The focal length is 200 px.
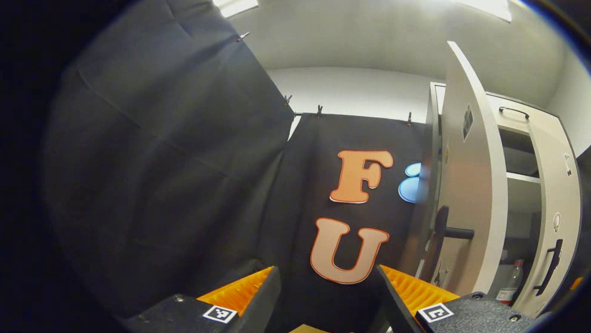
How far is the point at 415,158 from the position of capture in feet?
2.507

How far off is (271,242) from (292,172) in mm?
392

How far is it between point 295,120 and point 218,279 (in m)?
1.055

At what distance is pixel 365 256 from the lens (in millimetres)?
672

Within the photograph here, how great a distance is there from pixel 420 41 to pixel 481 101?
74.56 inches

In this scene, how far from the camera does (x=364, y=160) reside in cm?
86.3

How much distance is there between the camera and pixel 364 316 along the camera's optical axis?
563mm

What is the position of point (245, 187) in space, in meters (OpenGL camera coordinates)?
(-0.210, -0.094, -0.773)

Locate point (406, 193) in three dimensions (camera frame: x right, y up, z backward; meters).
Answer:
(0.465, -0.127, -0.706)

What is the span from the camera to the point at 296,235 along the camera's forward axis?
839mm

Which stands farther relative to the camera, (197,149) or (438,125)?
(197,149)

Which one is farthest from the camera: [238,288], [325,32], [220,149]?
[325,32]

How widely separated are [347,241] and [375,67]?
6.601 feet

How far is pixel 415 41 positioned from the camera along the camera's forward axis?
1173 millimetres

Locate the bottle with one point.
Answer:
(513,281)

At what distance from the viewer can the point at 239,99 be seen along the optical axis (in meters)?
0.723

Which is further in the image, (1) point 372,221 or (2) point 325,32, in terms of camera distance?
(2) point 325,32

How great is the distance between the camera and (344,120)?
3.388 feet
